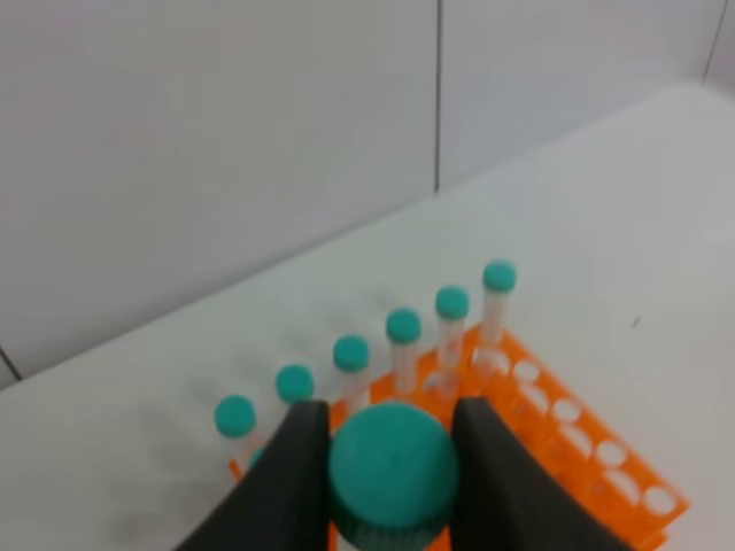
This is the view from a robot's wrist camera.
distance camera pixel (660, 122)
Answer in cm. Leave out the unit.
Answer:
82.2
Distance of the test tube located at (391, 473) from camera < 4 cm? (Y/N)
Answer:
N
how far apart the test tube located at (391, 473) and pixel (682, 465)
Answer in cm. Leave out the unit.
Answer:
44.4
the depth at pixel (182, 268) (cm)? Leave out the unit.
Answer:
58.6
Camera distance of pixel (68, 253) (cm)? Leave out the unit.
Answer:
52.3
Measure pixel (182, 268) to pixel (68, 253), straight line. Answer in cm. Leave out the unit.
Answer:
9.2
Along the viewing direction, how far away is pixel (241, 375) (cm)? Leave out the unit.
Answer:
57.2
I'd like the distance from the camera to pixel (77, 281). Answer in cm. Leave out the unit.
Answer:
54.1
